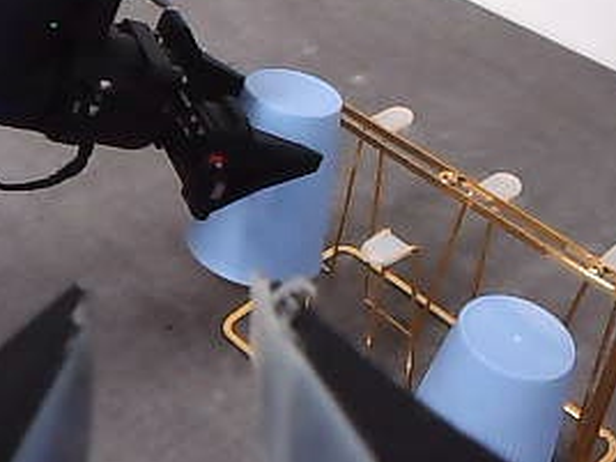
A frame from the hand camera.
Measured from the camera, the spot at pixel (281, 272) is 58.9 cm away.
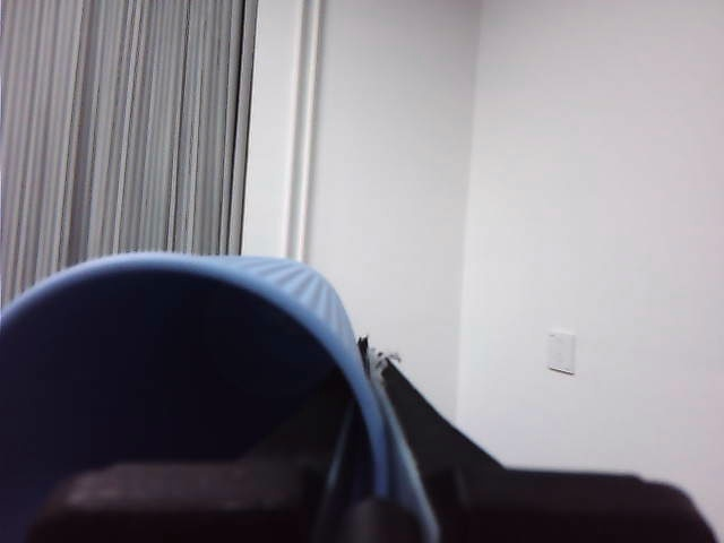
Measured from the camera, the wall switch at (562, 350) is 127.5 cm away.
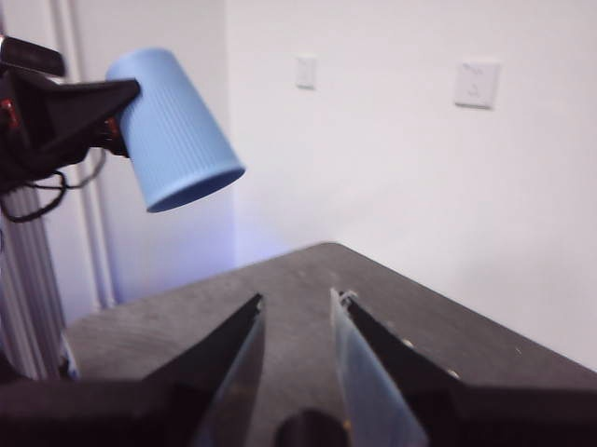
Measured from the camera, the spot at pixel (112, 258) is 143.1 cm away.
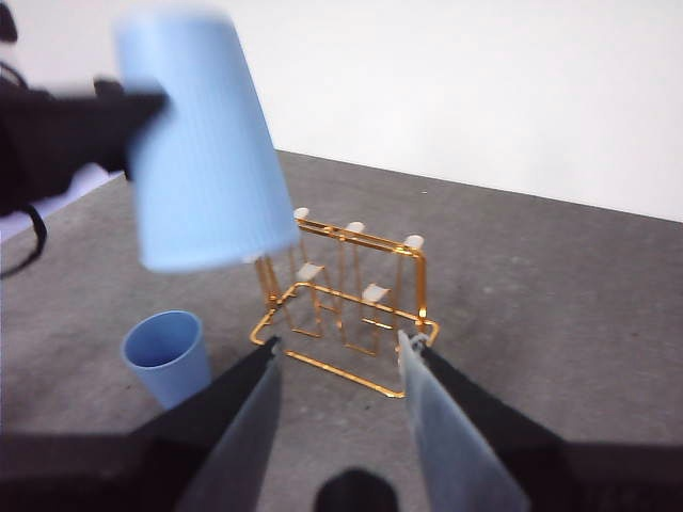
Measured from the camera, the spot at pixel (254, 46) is 95.1 cm away.
